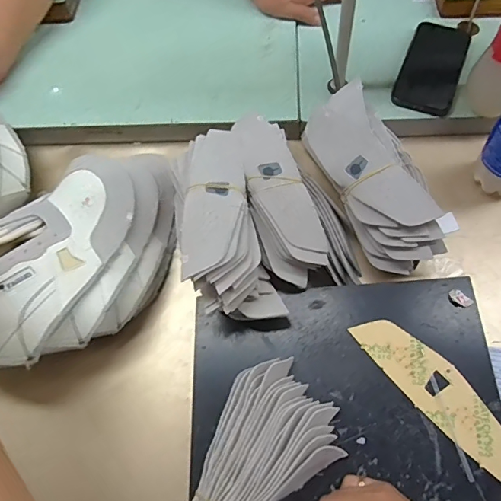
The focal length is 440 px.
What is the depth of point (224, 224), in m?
0.424
